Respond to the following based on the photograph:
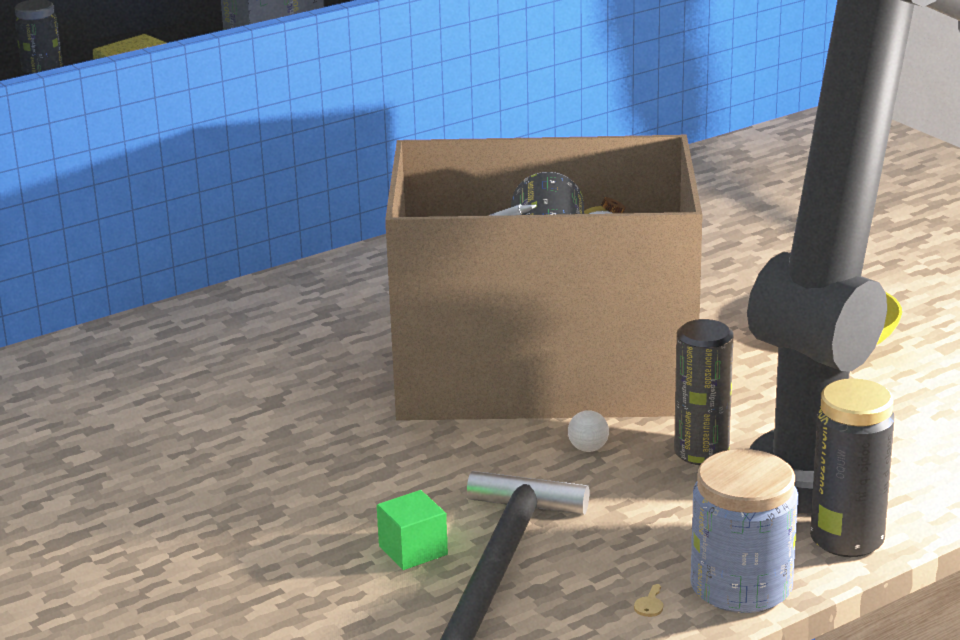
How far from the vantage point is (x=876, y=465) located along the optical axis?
1.702 m

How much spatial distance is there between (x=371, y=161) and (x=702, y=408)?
2.087ft

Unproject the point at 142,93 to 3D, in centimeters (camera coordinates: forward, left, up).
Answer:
(212.5, 36.2, 24.3)

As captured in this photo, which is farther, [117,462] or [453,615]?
[117,462]

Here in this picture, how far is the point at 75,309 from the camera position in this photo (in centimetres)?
217.8

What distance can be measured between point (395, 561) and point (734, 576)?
0.304 meters

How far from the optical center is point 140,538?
1805 mm

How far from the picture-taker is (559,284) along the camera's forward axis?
190.9 centimetres

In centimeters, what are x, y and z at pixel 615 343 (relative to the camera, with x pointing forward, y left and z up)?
(193.8, -13.2, -2.3)

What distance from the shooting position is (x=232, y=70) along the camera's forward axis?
2176 millimetres

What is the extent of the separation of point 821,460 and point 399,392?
0.454m

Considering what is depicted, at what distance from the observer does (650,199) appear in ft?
6.821

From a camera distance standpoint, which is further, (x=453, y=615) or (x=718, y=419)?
(x=718, y=419)

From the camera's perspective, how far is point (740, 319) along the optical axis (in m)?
2.156

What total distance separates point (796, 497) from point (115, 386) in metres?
0.762

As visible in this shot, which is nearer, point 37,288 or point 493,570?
point 493,570

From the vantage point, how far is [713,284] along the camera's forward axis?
7.328 ft
